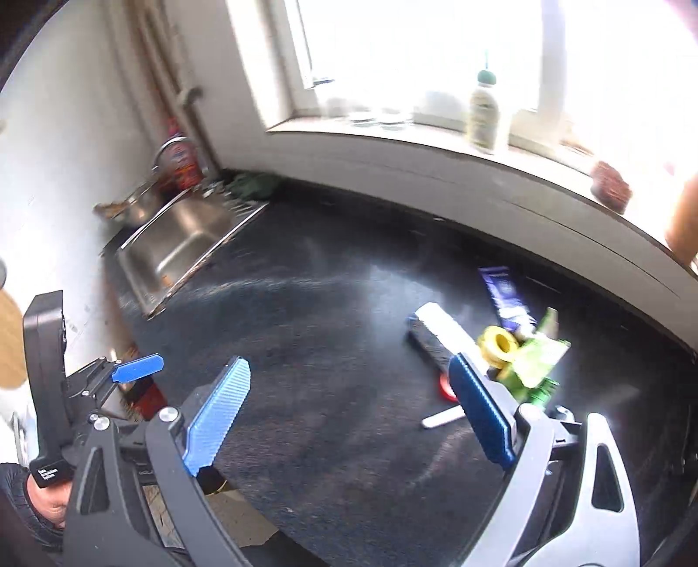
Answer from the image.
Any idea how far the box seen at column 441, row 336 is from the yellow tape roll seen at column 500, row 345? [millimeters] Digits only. 94
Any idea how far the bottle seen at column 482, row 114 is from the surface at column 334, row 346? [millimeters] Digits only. 391
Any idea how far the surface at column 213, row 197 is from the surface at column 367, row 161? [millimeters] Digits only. 504
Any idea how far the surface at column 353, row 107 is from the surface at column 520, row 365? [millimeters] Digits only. 500
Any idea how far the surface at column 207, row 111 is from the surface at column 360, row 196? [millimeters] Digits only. 569
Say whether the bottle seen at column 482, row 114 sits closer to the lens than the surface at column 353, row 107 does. Yes
